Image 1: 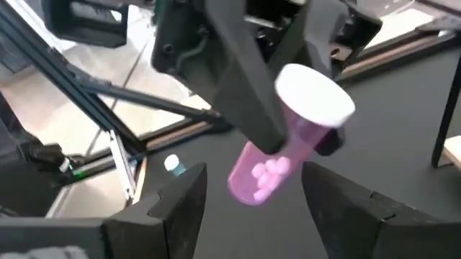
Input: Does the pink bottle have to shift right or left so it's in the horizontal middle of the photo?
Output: Left
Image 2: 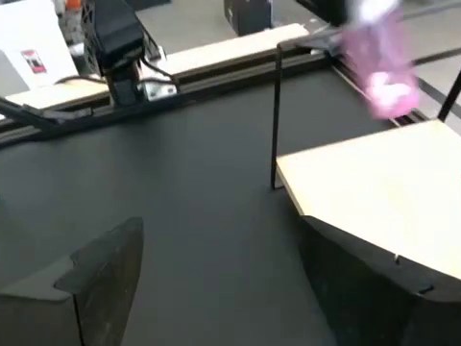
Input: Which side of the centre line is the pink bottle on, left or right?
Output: Right
